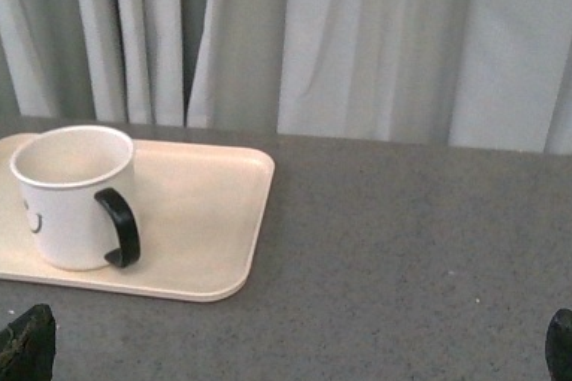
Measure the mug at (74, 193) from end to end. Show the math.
True size: about 12.0 cm
Endpoints: (70, 127), (79, 269)
Apparent size = sqrt((79 - 70)^2 + (269 - 127)^2) = 142 px
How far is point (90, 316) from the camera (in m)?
0.440
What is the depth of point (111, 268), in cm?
48.4
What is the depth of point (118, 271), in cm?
48.0
